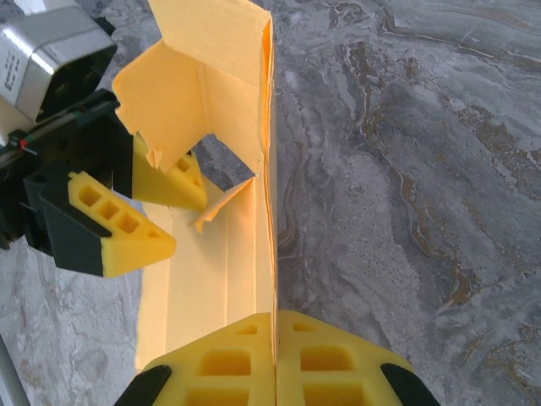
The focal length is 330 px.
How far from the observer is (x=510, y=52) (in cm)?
33.9

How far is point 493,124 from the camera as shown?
0.313 meters

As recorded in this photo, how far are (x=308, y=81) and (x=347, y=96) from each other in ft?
0.180

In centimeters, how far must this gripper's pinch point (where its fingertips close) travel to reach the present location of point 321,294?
21.0

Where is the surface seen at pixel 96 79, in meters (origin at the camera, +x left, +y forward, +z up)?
(0.097, 0.181, 0.069)

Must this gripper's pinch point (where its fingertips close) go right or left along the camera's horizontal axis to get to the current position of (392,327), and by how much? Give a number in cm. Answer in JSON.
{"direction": "right", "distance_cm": 9.8}

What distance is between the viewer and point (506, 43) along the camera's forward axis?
1.130 feet

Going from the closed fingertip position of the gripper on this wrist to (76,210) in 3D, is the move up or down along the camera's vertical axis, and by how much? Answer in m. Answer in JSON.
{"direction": "up", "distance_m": 0.032}

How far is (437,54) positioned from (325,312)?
0.998ft

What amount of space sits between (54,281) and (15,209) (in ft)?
0.837

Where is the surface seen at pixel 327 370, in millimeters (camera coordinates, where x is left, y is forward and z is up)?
(-13, 74, -37)

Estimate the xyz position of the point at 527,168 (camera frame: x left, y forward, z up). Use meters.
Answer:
(-0.226, 0.288, 0.031)

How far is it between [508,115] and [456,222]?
123 mm

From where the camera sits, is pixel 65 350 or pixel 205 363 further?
pixel 65 350

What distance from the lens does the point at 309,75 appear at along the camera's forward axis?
0.401 m

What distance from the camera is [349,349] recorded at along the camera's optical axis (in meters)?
0.069

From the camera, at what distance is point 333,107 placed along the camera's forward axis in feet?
1.221

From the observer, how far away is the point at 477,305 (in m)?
0.258

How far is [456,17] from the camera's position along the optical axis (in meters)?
0.376

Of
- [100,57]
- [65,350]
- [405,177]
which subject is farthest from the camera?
[65,350]

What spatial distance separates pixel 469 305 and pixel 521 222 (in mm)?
84

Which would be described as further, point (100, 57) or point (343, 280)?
point (343, 280)

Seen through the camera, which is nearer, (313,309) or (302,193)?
(313,309)

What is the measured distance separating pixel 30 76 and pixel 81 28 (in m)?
0.031

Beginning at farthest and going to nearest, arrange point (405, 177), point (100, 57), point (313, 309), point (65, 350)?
point (65, 350)
point (405, 177)
point (313, 309)
point (100, 57)

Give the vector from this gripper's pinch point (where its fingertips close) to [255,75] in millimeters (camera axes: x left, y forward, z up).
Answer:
(6, 11, 76)

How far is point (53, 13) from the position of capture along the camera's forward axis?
0.140 meters
